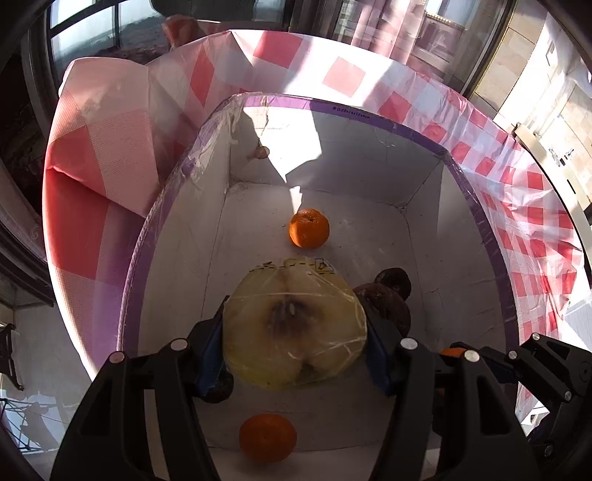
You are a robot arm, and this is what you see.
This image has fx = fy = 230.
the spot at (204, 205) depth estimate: 0.177 meters
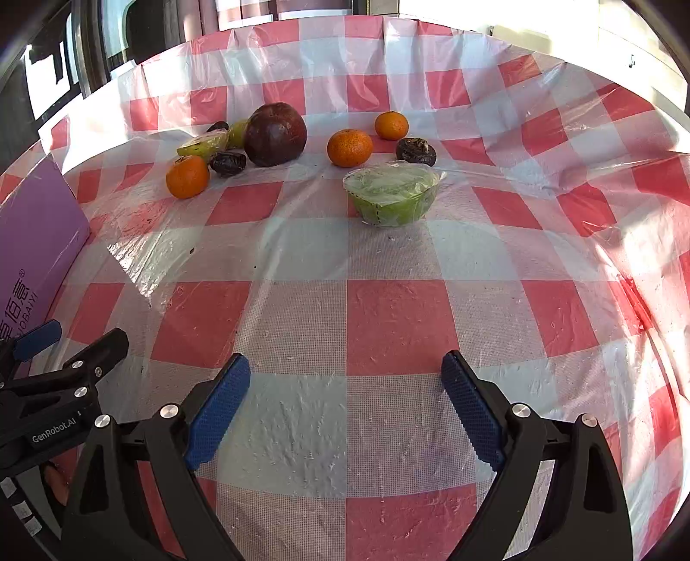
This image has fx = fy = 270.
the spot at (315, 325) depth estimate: 0.133 meters
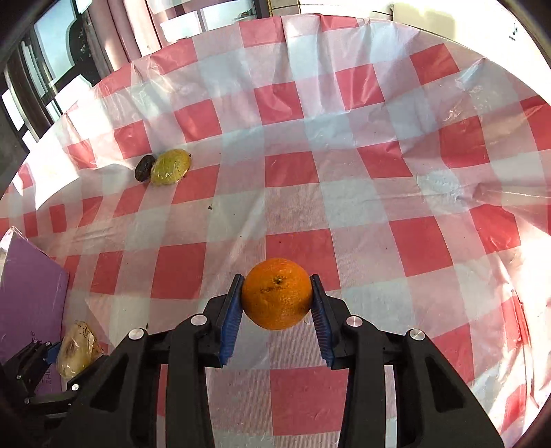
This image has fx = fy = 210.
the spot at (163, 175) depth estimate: 0.239 meters
